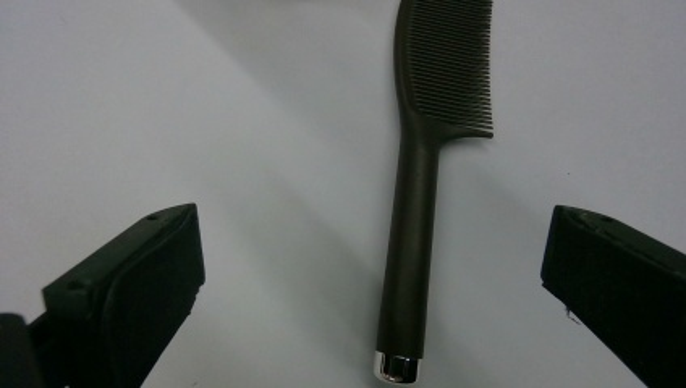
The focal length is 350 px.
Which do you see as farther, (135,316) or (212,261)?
(212,261)

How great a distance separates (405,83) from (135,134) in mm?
136

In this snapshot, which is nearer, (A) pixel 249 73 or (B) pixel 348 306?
(B) pixel 348 306

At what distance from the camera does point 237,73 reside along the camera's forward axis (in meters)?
0.183

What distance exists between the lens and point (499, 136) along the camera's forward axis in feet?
0.580

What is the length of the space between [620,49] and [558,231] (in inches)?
6.80

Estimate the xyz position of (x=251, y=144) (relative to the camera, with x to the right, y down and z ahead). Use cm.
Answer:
(-4.5, -2.4, 17.3)

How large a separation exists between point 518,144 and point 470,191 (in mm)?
36

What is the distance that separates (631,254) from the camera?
67mm

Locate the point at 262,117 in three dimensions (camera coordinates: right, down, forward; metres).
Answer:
(-0.040, -0.038, 0.177)

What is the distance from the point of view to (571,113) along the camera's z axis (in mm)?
181

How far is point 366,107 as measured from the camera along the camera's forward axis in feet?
0.588

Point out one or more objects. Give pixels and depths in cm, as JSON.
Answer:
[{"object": "comb", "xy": [419, 201], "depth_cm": 14.9}]

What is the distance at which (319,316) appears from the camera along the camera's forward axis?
15.3cm

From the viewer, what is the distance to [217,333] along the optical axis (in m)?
0.151

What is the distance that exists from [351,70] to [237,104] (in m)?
0.062

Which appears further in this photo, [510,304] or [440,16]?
[440,16]

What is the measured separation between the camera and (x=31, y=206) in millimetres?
163
